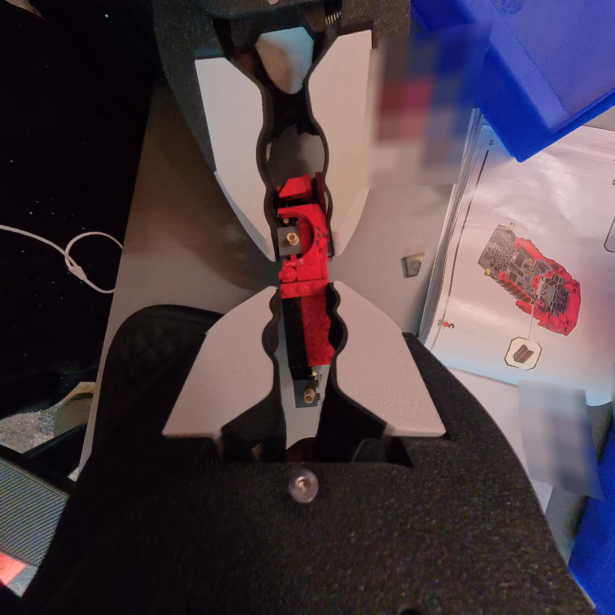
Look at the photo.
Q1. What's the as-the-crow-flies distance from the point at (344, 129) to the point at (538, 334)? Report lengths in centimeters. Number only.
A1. 18.0

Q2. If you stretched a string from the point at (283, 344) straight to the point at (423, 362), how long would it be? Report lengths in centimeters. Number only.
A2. 13.8

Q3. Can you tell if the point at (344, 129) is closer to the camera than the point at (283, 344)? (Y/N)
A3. Y

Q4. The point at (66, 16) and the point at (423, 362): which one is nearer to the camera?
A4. point at (423, 362)

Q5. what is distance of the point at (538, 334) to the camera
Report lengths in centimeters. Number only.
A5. 17.4

